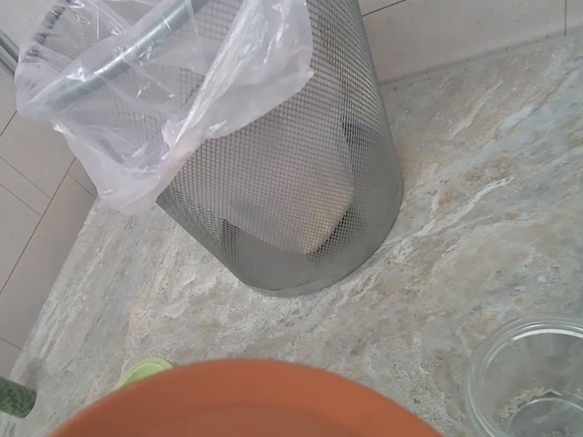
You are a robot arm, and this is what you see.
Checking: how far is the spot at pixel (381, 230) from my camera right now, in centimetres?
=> 45.6 centimetres.
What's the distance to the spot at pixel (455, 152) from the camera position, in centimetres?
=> 48.6 centimetres.
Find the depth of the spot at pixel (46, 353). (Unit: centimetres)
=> 61.5 centimetres.
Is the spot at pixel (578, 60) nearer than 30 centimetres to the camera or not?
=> No.
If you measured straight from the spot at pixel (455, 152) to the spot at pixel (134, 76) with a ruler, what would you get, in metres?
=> 0.342 metres.
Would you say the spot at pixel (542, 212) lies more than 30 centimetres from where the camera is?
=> Yes.
